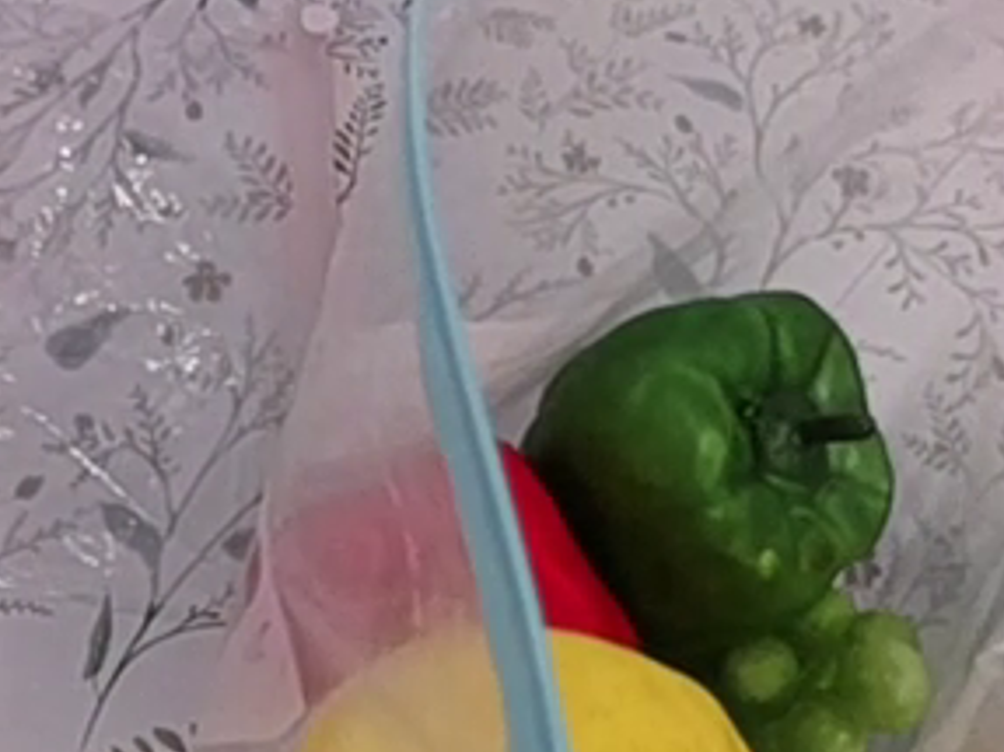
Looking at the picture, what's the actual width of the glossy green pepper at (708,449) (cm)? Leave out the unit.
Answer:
7.0
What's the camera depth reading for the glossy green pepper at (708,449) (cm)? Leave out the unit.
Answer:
22.8
